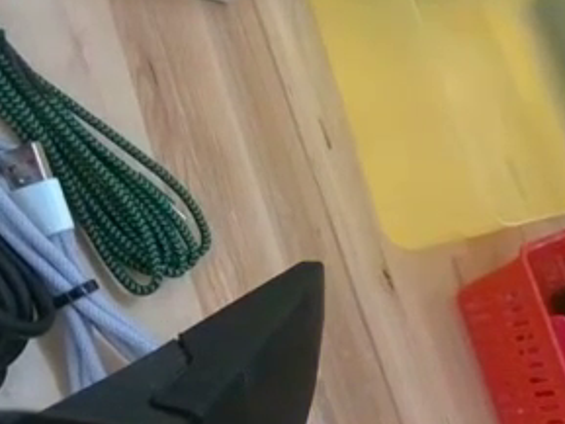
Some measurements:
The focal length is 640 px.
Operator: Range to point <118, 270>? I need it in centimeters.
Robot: 23.0 cm
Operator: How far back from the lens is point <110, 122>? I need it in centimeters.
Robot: 25.4 cm
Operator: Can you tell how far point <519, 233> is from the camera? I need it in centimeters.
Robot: 39.6 cm
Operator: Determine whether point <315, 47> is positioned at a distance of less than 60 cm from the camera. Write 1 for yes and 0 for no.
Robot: 1
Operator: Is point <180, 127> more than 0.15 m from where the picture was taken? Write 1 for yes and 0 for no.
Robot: 1
